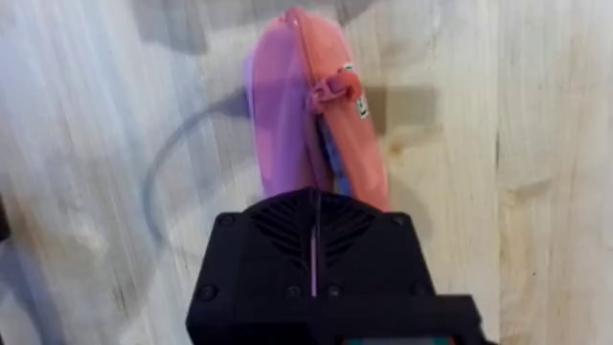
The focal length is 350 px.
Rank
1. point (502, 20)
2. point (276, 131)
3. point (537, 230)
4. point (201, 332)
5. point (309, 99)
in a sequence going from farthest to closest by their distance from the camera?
point (537, 230), point (502, 20), point (276, 131), point (309, 99), point (201, 332)

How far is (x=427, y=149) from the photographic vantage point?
0.288 m

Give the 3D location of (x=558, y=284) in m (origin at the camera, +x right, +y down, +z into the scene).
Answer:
(0.229, 0.108, 0.323)

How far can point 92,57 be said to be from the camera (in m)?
0.261

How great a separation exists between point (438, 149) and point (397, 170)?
3.7 centimetres

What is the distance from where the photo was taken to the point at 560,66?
0.902 feet

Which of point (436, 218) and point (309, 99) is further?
point (436, 218)

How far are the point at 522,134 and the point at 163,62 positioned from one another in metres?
0.291

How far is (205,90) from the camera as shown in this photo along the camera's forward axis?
270 mm

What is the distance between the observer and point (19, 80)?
0.263 m

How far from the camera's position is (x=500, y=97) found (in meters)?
0.279

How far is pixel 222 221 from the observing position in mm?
163

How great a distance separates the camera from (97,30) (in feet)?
0.842

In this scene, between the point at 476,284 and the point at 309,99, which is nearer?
the point at 309,99

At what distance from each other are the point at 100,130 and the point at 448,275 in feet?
1.047

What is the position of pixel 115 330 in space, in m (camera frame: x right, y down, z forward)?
(-0.178, 0.148, 0.318)

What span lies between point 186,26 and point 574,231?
36.7cm

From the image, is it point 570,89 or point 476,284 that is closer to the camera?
point 570,89

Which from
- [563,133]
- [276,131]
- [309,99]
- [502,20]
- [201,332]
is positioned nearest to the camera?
[201,332]

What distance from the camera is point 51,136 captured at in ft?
0.900

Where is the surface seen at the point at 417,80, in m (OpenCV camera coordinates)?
(0.083, -0.068, 0.273)

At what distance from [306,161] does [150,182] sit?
0.150m

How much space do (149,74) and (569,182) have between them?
35.5 centimetres
